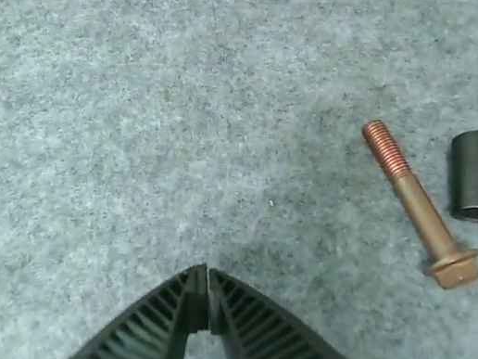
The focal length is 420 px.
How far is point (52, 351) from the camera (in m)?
0.159
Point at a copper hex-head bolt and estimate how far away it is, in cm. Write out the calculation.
Location: (453, 266)
Edge pixels: (372, 150), (467, 281)
Size in pixels = sqrt((467 - 372)**2 + (281 - 150)**2) = 162 px
Physical size ~ 6.4 cm
Distance from the camera = focal length * physical size / size in pixels = 420 * 6.4 / 162 = 16.6 cm
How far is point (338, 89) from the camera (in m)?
0.196
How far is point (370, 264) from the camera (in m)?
0.167
